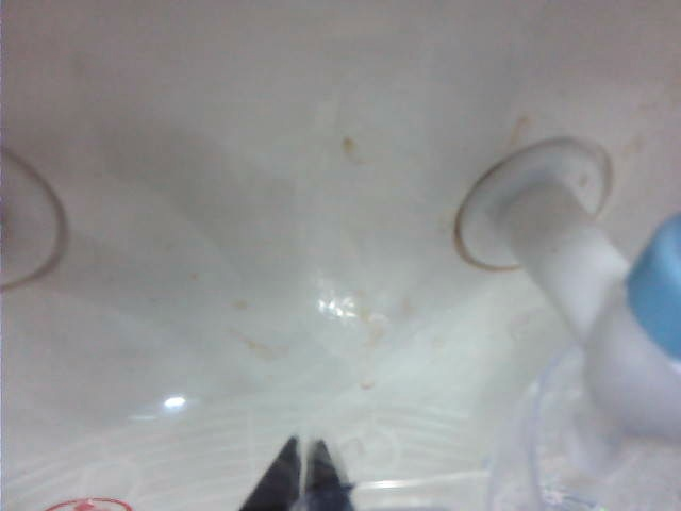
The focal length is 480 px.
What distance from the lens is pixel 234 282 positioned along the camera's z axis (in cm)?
9.5

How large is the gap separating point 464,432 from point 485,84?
0.123 m

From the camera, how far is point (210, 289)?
3.69 inches

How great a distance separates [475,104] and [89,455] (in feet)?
0.402

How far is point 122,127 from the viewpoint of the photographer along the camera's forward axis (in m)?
0.071

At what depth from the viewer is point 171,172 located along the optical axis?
0.254ft

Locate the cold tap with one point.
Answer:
(596, 309)

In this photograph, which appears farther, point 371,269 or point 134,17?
point 371,269

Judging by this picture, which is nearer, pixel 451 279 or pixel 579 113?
pixel 579 113

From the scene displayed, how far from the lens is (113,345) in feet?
0.321

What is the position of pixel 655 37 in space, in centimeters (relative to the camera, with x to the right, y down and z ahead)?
(5.1, -3.7, 8.1)

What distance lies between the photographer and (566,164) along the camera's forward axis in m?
0.094

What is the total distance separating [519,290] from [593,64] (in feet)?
0.178

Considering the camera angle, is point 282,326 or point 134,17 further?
point 282,326

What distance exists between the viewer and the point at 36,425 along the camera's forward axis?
11.0cm

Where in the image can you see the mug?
(564, 448)

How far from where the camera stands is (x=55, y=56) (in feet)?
0.207

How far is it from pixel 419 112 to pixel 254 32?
0.029m

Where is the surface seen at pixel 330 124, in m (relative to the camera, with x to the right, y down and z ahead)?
(-0.003, -0.021, 0.078)
